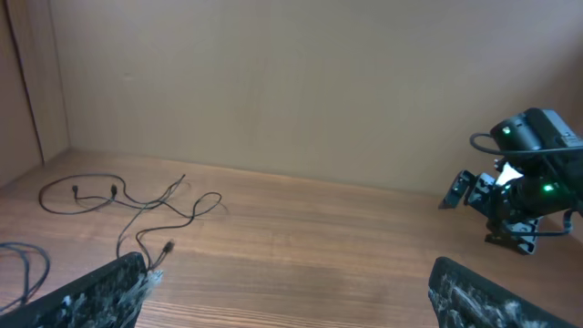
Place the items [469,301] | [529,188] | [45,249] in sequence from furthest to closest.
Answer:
1. [45,249]
2. [529,188]
3. [469,301]

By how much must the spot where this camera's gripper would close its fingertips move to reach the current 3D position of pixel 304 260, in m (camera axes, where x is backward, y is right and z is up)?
(-0.538, 0.028, -0.170)

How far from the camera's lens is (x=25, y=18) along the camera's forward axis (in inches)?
26.02

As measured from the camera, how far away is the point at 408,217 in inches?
33.85

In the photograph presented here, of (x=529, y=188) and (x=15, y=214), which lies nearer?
(x=529, y=188)

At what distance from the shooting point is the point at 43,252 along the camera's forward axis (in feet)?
1.750

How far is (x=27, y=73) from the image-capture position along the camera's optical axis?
0.691 m

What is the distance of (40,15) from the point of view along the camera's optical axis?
2.310 feet

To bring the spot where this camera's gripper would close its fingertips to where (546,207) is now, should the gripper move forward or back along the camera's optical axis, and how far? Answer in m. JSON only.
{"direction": "forward", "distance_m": 0.264}

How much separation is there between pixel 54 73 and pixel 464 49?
1110mm

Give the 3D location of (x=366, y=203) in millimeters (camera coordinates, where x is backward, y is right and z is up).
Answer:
(-887, 223, -116)

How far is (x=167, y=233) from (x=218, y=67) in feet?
1.495

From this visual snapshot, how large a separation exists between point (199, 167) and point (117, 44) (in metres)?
0.393

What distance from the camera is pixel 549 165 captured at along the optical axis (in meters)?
0.349

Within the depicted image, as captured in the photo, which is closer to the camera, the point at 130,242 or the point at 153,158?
the point at 130,242

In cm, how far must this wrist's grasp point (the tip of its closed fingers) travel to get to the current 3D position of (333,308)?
50.3

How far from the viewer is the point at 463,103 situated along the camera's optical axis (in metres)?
0.878

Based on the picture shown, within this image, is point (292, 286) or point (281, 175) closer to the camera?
point (292, 286)

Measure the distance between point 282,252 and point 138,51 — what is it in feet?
2.119

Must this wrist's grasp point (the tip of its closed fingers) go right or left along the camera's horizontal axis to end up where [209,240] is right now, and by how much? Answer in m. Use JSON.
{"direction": "left", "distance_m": 0.179}

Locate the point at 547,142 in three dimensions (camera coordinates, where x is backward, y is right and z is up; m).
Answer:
(-0.354, 0.310, 0.027)

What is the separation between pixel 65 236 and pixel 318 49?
72.3 centimetres

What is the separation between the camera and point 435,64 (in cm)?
82.3

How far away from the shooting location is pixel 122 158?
0.872 meters

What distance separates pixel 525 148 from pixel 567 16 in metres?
0.704

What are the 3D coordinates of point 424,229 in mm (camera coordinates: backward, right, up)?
(-816, 365, -178)

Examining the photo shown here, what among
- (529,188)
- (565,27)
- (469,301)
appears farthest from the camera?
(565,27)
